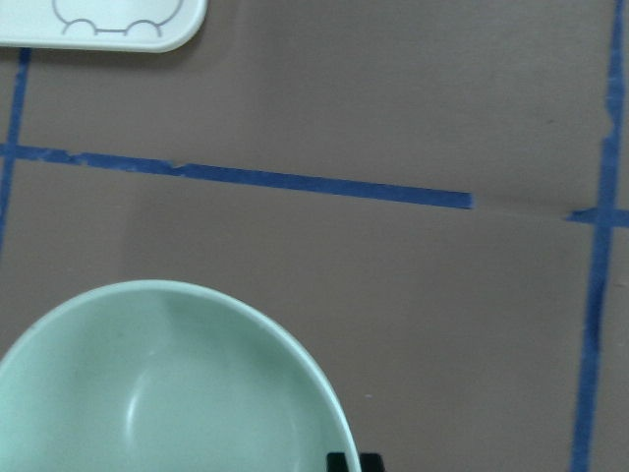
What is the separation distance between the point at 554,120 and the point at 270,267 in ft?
0.634

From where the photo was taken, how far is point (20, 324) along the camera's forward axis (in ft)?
1.061

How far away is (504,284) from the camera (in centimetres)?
26.6

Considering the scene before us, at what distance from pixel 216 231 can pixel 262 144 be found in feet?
0.214

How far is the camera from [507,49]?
27.5 cm

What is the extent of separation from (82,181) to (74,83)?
0.073m

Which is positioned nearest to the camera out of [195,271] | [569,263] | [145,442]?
[145,442]

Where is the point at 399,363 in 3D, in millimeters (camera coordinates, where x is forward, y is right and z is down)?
(274, 51, 78)

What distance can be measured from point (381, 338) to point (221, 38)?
8.86 inches

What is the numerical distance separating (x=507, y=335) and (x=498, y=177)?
9.3 centimetres

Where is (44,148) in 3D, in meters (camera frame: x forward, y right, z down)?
(0.329, -0.197, -0.062)

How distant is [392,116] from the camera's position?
28.5cm

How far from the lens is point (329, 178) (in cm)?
28.9

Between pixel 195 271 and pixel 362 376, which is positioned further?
pixel 195 271

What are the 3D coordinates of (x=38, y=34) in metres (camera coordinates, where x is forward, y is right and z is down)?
(0.331, -0.203, -0.146)

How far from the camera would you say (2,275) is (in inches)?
12.94

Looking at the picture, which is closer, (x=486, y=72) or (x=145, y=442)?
(x=145, y=442)

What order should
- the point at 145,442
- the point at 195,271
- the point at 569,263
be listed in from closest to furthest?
1. the point at 145,442
2. the point at 569,263
3. the point at 195,271

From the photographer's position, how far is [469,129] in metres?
0.276

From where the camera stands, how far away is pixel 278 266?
0.957 ft

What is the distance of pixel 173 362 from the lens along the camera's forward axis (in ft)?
0.615

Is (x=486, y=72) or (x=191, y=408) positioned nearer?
(x=191, y=408)

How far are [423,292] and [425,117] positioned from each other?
10.8cm
